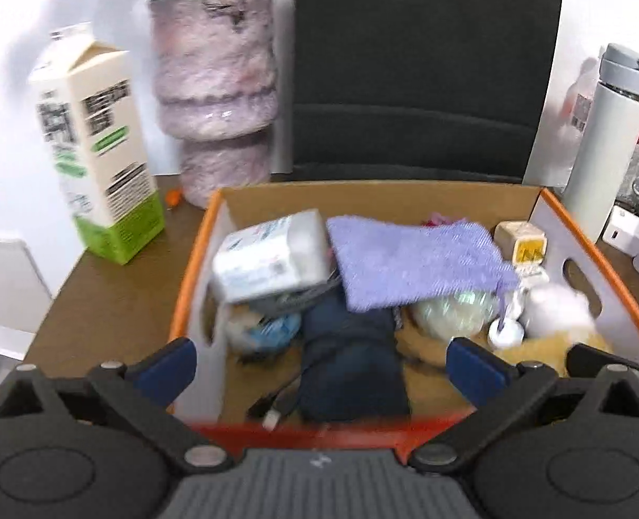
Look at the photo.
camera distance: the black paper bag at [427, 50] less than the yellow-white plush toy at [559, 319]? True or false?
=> false
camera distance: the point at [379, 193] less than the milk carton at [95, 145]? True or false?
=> false
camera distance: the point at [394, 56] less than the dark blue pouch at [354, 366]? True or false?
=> false
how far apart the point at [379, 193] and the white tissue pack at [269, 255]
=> about 13.7 centimeters
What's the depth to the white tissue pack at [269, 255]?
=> about 27.0 centimeters
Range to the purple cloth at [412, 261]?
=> about 28.4 centimeters
